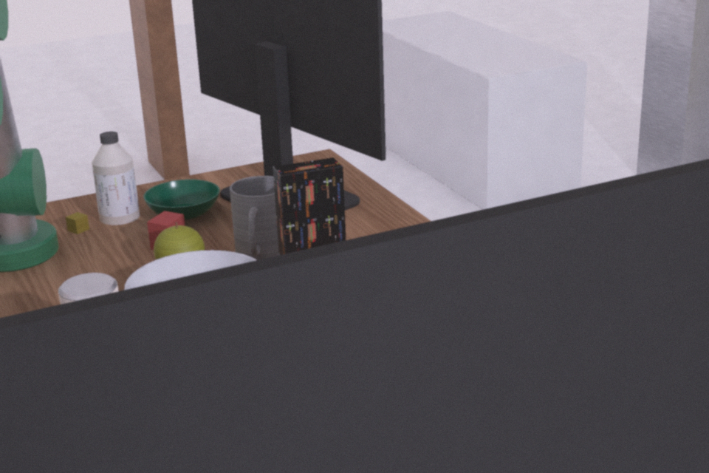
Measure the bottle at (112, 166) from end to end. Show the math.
Physical size ≈ 15.9 cm
Edges: (108, 131), (120, 224)
Size in the image = √((120 - 108)² + (224 - 131)²) = 94 px
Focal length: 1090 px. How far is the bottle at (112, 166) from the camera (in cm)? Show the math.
Distance = focal length · physical size / size in the image = 1090 · 15.9 / 94 = 184.4 cm
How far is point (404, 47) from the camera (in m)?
3.700
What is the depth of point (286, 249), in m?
1.505
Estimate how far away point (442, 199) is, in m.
3.529
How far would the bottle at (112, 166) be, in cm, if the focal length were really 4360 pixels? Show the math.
Distance = focal length · physical size / size in the image = 4360 · 15.9 / 94 = 737.5 cm
